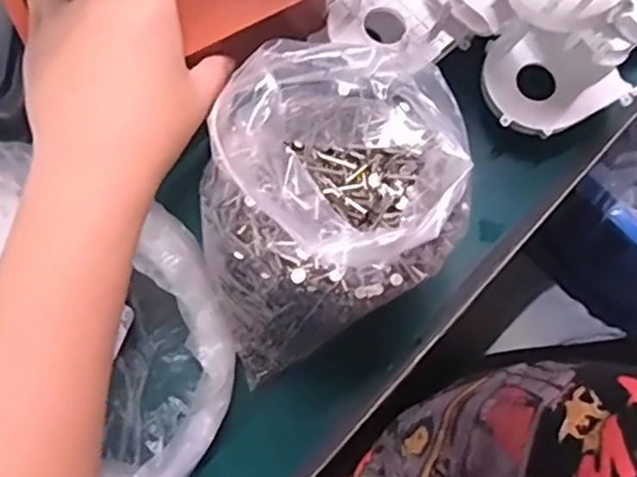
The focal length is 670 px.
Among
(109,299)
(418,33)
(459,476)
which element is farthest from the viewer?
(418,33)

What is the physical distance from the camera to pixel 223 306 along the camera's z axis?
34.6cm

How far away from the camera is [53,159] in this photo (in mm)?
264

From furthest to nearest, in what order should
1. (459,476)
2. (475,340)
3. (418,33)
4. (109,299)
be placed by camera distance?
(475,340), (418,33), (459,476), (109,299)

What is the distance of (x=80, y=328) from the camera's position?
0.250 metres

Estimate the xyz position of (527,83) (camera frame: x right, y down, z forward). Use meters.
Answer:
(0.121, -0.089, 0.389)

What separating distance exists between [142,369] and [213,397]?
0.048 m

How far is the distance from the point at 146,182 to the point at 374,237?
0.096 m

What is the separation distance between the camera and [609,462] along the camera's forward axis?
0.238 m

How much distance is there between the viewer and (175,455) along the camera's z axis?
0.346m

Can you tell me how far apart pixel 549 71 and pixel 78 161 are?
276mm

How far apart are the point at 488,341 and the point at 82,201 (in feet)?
1.181

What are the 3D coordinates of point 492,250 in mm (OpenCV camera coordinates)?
(100, 7, 388)

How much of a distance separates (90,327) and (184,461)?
0.401ft

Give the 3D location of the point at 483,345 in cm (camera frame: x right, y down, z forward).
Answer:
(12.8, 8.4, 52.4)

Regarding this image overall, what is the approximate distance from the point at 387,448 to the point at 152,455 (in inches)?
5.70

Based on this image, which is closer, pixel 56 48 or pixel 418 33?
pixel 56 48

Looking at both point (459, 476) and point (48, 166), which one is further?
point (459, 476)

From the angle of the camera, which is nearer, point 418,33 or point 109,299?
point 109,299

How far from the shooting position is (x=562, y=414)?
11.03 inches

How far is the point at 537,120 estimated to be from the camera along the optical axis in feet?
1.243

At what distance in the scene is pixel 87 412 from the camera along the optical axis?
0.243 m

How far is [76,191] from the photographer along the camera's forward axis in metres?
0.262
